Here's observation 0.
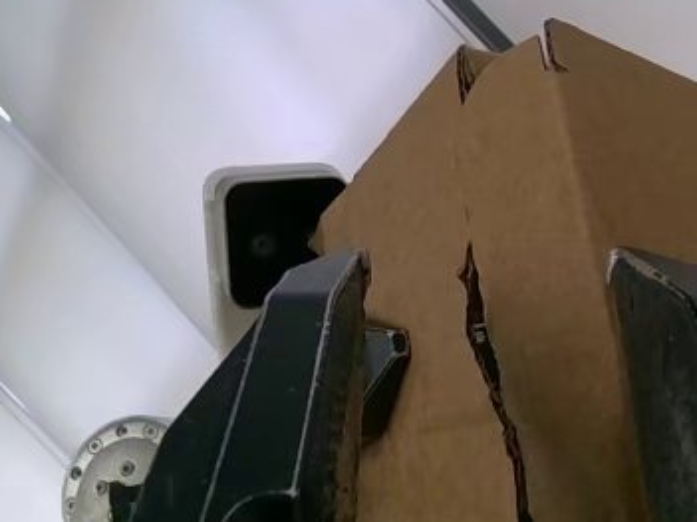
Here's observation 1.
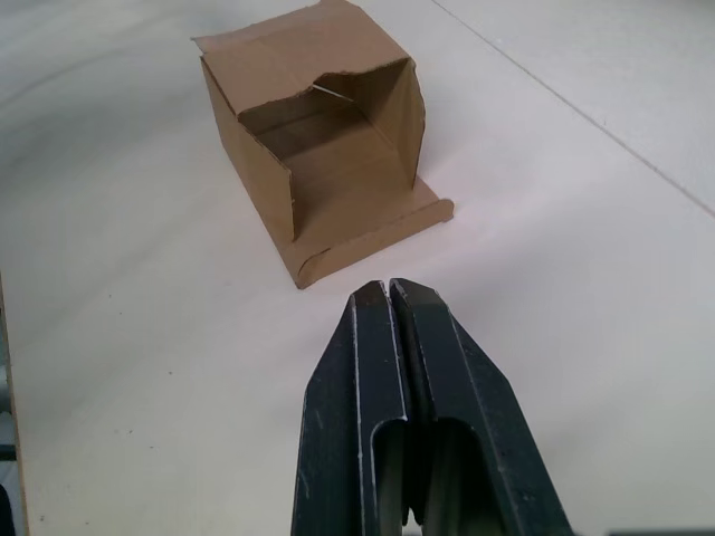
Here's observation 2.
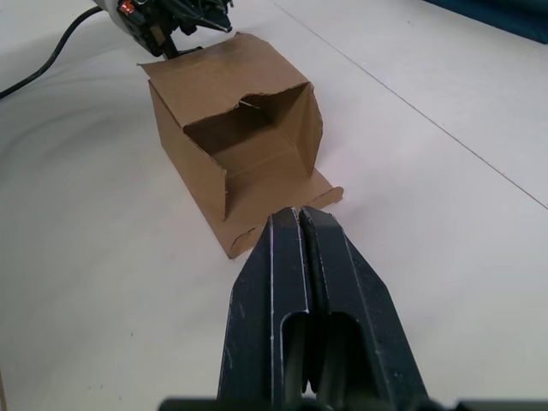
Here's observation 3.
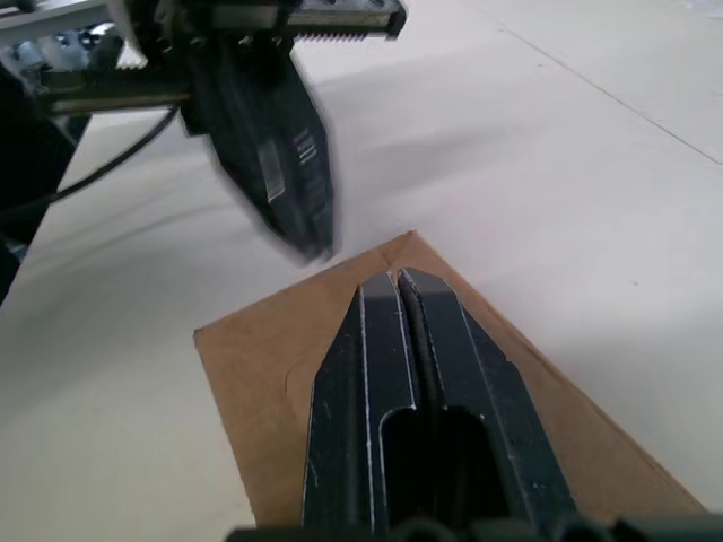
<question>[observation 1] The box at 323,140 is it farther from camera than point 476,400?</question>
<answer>Yes</answer>
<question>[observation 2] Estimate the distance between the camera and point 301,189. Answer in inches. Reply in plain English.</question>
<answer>Seen from the camera, point 301,189 lies at a depth of 10.3 in.</answer>
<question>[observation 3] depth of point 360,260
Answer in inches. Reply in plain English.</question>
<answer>Seen from the camera, point 360,260 lies at a depth of 5.2 in.</answer>
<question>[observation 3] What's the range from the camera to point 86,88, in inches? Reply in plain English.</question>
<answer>The range from the camera to point 86,88 is 5.1 in.</answer>
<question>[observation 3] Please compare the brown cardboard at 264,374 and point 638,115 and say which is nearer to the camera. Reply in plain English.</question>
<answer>Weighing the brown cardboard at 264,374 against point 638,115 for camera distance, the nearer is the brown cardboard at 264,374.</answer>
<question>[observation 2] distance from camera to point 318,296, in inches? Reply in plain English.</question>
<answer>The picture puts point 318,296 at a depth of 2.5 in.</answer>
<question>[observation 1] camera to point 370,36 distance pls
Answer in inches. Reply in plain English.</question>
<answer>Point 370,36 has a depth from the camera of 9.8 in.</answer>
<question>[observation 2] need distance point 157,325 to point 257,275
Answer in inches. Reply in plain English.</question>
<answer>The segment joining point 157,325 and point 257,275 has a length of 6.6 in.</answer>
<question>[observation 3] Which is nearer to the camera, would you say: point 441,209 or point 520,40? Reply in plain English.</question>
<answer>Looking at point 441,209 and point 520,40, the camera sits closer to point 441,209.</answer>
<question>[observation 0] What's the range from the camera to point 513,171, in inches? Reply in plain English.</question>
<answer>The camera depth at point 513,171 is 4.4 in.</answer>
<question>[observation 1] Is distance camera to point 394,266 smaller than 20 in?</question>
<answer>Yes</answer>
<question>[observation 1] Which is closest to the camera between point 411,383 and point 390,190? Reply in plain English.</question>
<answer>Weighing point 411,383 against point 390,190 for camera distance, the nearer is point 411,383.</answer>
